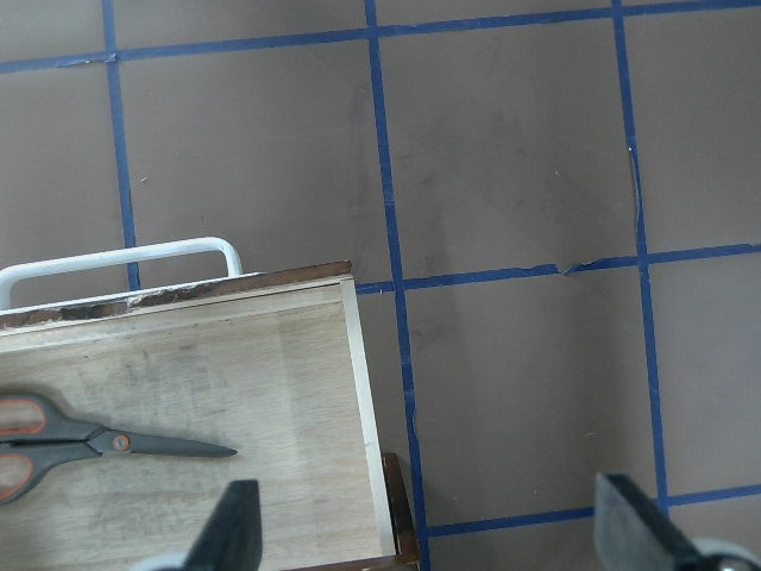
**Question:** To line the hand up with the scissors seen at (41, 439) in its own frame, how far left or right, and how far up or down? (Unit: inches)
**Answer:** The in-plane displacement from the gripper axis to the scissors seen at (41, 439) amounts to 10.0 inches to the left and 2.8 inches down.

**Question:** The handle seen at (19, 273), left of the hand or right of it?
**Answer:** For the handle seen at (19, 273), it's left.

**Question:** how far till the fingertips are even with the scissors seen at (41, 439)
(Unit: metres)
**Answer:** The scissors seen at (41, 439) is 0.215 metres ahead.

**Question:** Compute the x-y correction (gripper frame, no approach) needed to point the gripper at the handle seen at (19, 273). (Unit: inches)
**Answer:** In the gripper's frame, pointing the fingers straight at the handle seen at (19, 273) calls for a shift of 10.0 inches to the left and 1.8 inches up.

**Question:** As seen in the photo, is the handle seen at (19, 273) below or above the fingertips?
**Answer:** In the photo, the handle seen at (19, 273) is above the fingertips.

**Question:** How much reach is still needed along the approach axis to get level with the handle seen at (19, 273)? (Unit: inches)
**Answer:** About 8.2 inches.

